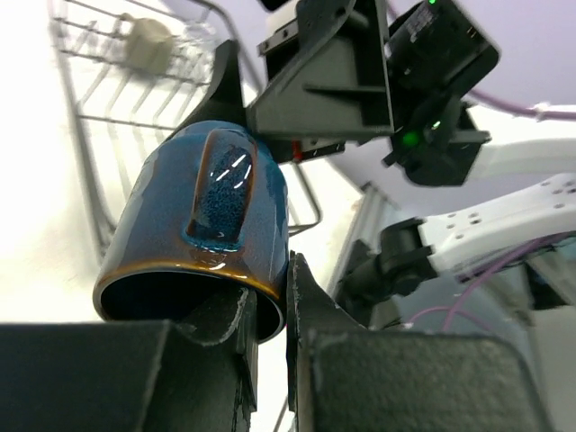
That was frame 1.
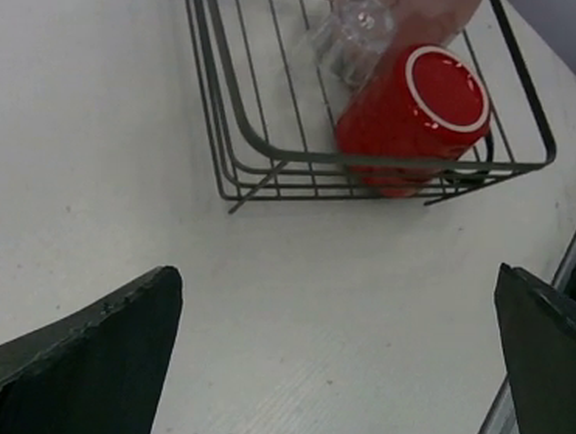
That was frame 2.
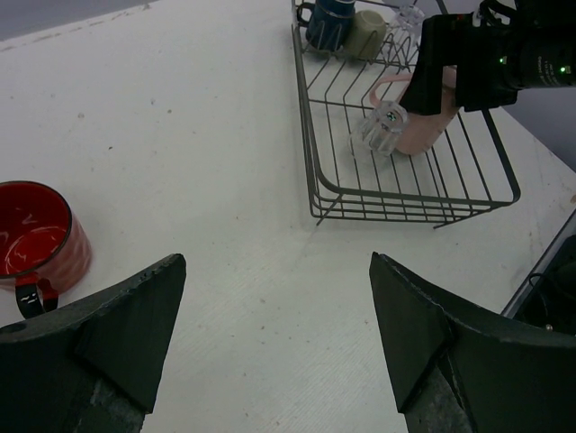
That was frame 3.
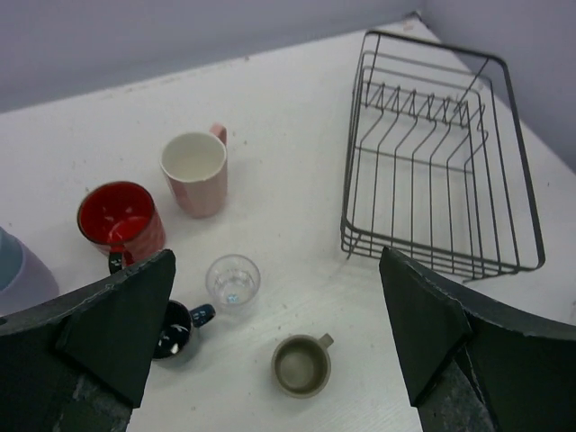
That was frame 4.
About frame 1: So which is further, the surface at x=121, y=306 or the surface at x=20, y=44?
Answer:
The surface at x=20, y=44.
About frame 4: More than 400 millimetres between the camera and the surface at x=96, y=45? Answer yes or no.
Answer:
Yes.
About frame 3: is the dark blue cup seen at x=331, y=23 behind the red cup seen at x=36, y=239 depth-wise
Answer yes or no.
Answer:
Yes.
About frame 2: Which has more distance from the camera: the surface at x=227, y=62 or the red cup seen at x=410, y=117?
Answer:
The red cup seen at x=410, y=117.
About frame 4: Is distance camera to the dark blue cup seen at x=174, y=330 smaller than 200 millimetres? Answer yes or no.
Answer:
No.
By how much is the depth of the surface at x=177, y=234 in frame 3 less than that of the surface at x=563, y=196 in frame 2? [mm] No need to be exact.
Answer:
184 millimetres.
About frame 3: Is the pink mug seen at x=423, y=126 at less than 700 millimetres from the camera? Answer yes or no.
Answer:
Yes.
